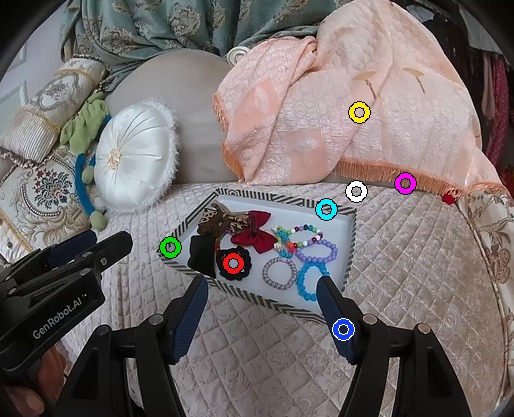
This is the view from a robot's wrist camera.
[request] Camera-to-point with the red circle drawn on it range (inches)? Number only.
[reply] 13.3
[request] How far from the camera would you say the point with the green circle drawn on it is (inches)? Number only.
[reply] 14.7
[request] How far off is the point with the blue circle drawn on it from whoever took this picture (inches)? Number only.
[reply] 2.6
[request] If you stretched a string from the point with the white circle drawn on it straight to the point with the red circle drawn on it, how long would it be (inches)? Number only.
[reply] 13.8
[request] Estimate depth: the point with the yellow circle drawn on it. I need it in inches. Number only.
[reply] 14.9
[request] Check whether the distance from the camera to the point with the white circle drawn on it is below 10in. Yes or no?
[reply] No
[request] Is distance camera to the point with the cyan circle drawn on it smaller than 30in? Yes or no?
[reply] Yes
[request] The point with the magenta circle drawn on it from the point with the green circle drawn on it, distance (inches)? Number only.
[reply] 23.5
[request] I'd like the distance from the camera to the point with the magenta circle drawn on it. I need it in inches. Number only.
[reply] 16.9
